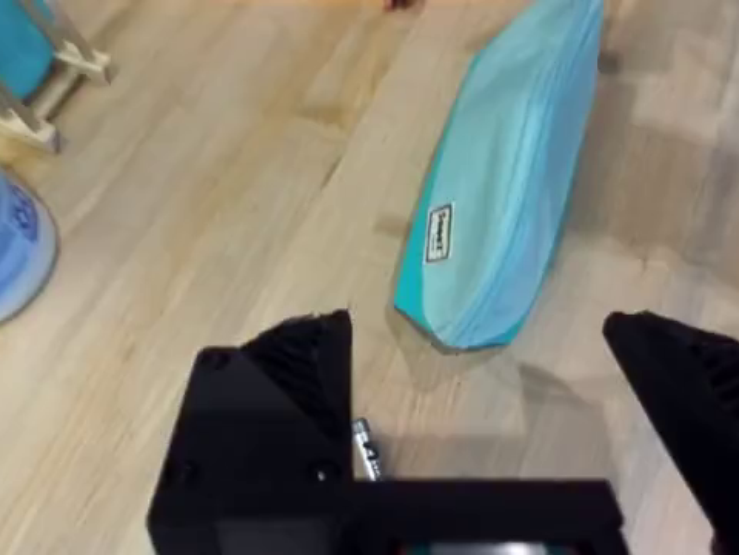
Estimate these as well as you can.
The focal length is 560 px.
Query: At what distance from the camera does pixel (x=45, y=369) appear in centimeters? A rough figure will do. Leave out the unit.
Result: 34
Query: Of pixel (x=356, y=526) and pixel (x=16, y=26), which lies nearer to the camera?
Result: pixel (x=356, y=526)
Query: Give me the depth of pixel (x=345, y=137). Measure in centimeters. A rough figure will do. Leave out the unit.
Result: 40
